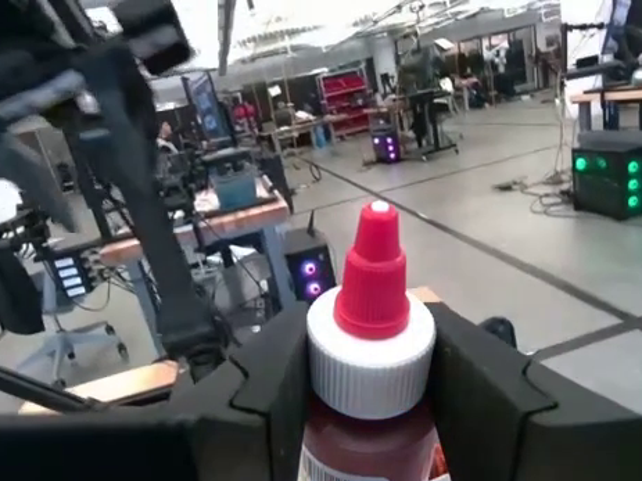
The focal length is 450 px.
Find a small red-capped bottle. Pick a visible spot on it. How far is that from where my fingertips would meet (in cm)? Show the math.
Where the fingertips would meet: pixel (370, 323), depth ≈ 10.9 cm
Small red-capped bottle: pixel (370, 435), depth ≈ 8.9 cm
Ahead = object depth - fingertip depth = 8.9 - 10.9 = -2.0 cm
Right of the fingertips ≈ -0.2 cm
Down from the fingertips ≈ 1.9 cm
Straight-line distance = sqrt(ahead^2 + right^2 + down^2) = sqrt((-2.0)^2 + (-0.2)^2 + 1.9^2) = 2.8 cm
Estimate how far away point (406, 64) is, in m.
6.34
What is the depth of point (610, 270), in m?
2.48
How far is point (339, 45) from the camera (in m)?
6.11
